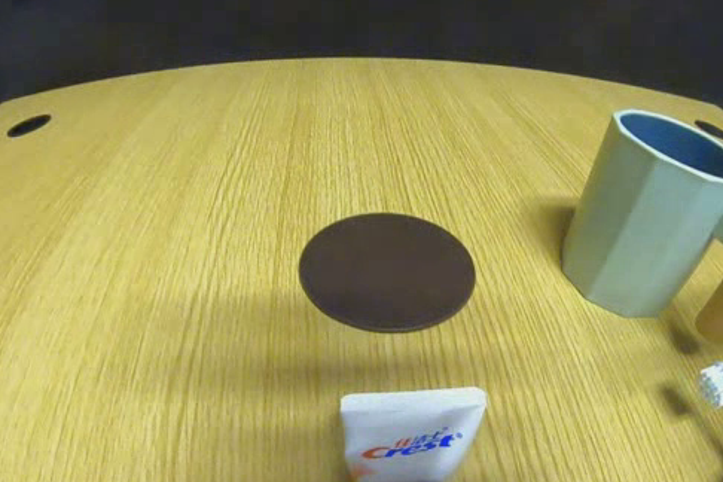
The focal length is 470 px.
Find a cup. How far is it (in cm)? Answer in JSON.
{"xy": [667, 182], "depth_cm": 19.8}
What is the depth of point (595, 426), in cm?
21.2
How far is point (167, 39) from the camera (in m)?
0.472
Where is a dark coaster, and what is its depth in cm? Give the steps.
Location: (383, 264)
Endpoints: (299, 272), (473, 272)
Size in pixels = 473 − 299 = 174 px
Real size ≈ 10.1 cm
Depth = focal length × real size / size in pixels = 470 × 10.1 / 174 = 27.3 cm
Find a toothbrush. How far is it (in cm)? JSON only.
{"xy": [720, 387], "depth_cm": 19.2}
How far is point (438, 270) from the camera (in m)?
0.278
